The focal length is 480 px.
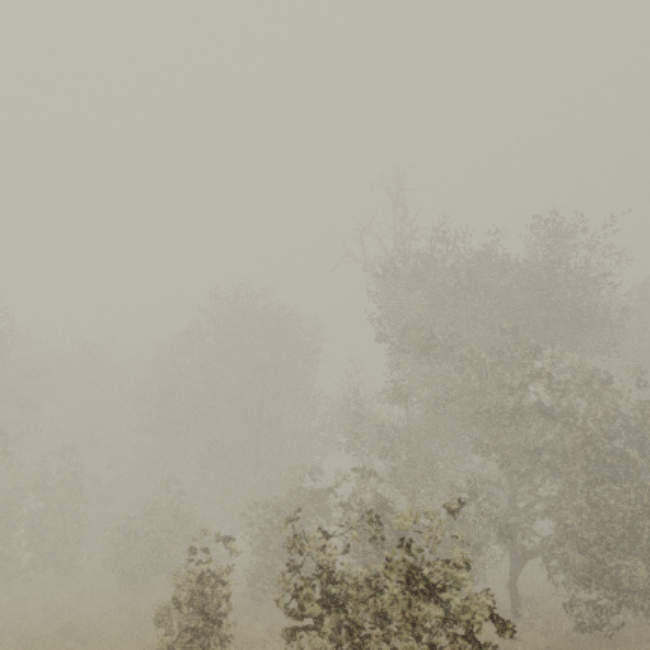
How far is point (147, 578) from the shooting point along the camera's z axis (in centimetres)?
2121

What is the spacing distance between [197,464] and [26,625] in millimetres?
14983

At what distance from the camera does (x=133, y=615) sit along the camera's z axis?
15.9 metres

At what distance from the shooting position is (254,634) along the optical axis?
13.4 m

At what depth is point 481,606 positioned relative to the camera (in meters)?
5.78

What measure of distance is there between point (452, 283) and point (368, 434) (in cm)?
830

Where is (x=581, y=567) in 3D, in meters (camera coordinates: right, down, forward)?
(7.36, 6.99, 14.01)

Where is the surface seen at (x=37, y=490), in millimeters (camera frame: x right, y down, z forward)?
(-12728, 7344, 21353)

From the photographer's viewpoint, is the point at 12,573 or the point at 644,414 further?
the point at 12,573

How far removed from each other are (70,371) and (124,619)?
24.3m

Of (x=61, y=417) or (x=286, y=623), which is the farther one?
(x=61, y=417)

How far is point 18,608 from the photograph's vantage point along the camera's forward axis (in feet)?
57.2

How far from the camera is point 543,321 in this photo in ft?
56.2

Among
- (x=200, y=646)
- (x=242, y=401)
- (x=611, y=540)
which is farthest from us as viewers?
(x=242, y=401)

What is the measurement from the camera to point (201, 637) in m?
8.95

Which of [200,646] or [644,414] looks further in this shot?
[644,414]

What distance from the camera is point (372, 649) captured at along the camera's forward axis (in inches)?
235

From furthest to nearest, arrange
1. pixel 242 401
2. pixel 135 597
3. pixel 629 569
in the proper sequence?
pixel 242 401, pixel 135 597, pixel 629 569

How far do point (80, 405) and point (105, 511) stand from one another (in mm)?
9976

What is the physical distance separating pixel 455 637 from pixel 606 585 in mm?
9002

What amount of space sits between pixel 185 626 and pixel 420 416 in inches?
518
